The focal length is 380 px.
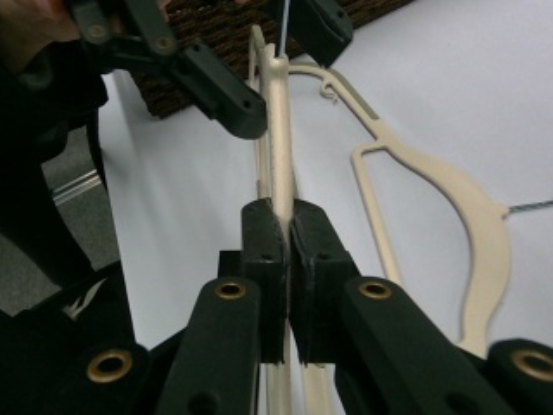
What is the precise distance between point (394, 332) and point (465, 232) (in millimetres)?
194

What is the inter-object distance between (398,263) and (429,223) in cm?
3.4

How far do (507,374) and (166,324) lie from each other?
0.693ft

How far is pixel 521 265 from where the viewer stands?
212mm

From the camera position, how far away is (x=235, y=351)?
56 millimetres

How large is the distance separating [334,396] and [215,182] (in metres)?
0.18

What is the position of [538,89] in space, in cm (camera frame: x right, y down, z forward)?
(18.8, -8.5, 28.5)

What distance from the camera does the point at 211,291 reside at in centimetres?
7.1

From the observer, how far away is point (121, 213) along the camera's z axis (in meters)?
0.30

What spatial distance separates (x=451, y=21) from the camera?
35.8 centimetres

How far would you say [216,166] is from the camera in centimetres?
31.1

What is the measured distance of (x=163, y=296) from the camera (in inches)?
9.70

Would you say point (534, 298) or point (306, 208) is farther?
point (534, 298)

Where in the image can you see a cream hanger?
[279,130]

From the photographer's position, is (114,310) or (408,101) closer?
(408,101)

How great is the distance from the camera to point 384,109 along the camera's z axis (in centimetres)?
30.8

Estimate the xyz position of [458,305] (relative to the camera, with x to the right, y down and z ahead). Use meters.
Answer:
(0.096, 0.052, 0.206)
